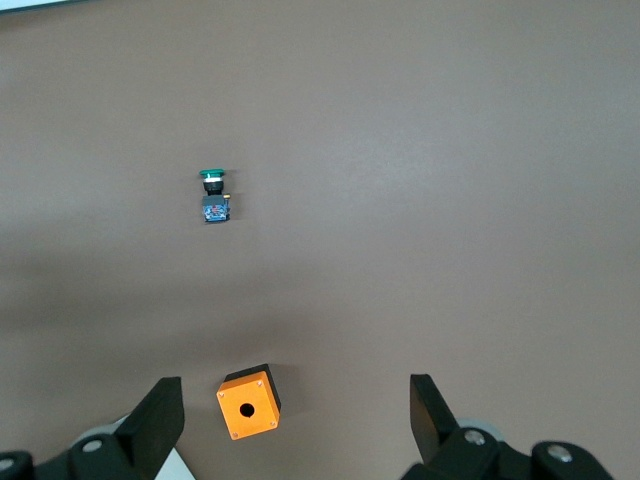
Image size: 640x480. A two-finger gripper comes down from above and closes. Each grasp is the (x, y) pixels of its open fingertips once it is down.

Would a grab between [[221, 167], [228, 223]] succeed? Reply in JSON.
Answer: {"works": true}

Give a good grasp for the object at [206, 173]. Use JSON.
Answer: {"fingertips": [[201, 197], [236, 194]]}

